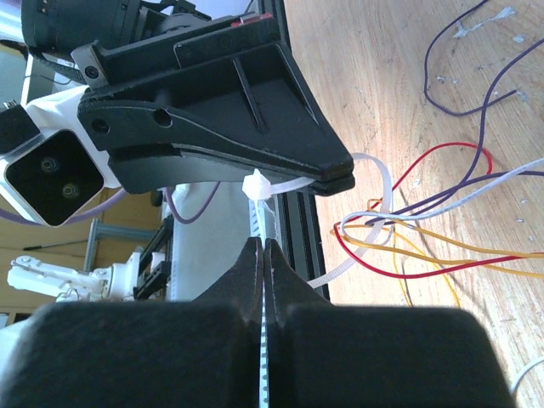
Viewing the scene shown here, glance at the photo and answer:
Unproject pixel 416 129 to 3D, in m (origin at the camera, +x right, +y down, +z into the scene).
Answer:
(0.111, -0.060, 0.259)

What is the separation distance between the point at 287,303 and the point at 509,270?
0.147 meters

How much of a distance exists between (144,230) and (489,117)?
338.6 cm

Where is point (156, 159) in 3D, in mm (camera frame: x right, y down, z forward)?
(-55, -22, 157)

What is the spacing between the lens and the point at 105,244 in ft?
10.300

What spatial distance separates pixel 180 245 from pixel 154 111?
63.6 cm

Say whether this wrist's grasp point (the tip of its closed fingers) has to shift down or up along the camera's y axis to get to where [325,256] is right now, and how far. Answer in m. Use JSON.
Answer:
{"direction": "down", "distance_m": 0.031}

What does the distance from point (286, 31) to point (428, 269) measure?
0.414 m

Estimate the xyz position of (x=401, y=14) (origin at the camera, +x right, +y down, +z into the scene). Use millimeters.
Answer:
(114, -172, 295)

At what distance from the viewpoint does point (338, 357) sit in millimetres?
31

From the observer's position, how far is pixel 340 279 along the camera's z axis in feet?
0.981

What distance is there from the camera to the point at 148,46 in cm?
15.0

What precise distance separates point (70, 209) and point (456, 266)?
0.231m

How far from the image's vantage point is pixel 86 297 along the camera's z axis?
3.048ft

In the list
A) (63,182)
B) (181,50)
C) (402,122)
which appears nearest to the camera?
(181,50)

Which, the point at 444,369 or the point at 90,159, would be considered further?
the point at 90,159

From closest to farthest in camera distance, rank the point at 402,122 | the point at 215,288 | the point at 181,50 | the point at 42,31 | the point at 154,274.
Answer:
the point at 215,288, the point at 181,50, the point at 42,31, the point at 402,122, the point at 154,274

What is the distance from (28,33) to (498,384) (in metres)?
0.269

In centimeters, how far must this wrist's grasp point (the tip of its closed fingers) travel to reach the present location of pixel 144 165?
6.9

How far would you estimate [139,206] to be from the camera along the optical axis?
3410 mm

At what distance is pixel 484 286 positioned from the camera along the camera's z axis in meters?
0.195

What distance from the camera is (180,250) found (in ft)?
2.408

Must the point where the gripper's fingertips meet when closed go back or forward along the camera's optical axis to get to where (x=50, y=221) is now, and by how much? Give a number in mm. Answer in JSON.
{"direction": "forward", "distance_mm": 23}

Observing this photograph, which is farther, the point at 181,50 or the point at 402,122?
the point at 402,122

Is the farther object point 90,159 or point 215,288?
point 90,159

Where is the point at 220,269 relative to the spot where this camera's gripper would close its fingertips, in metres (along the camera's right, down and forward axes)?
(-0.078, 0.083, 0.377)

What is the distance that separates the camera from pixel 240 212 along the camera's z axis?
50.1cm
